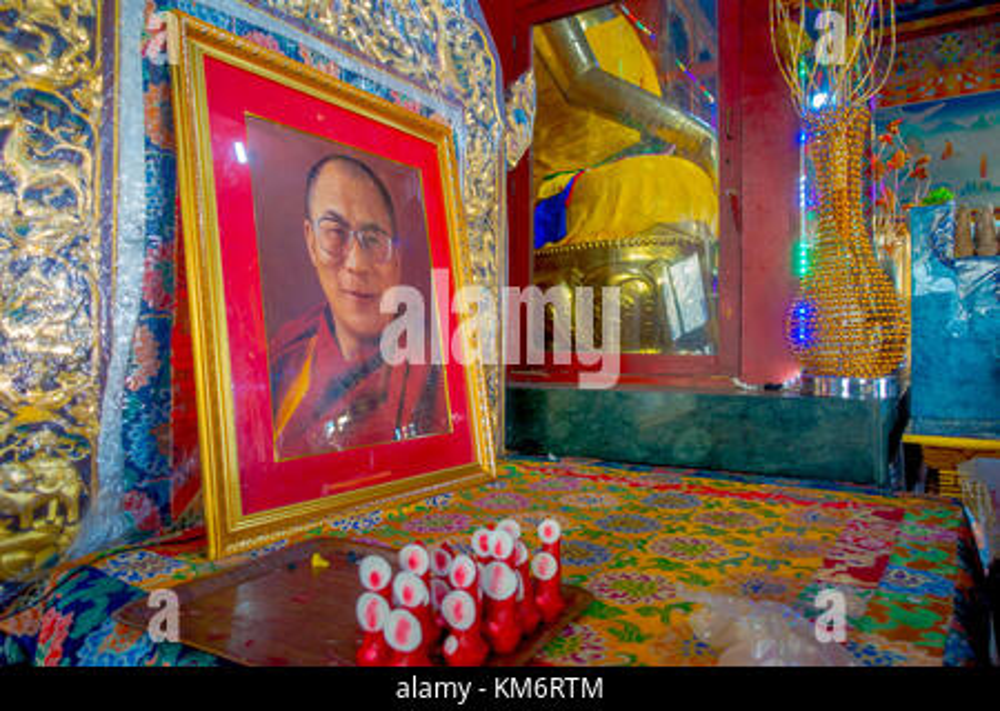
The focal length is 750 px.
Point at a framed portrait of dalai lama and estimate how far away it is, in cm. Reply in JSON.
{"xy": [318, 294], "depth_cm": 105.6}
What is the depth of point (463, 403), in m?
1.267
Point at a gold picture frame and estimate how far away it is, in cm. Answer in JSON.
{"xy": [245, 309], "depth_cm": 95.3}
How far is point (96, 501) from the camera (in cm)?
92.3
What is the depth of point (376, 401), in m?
1.112
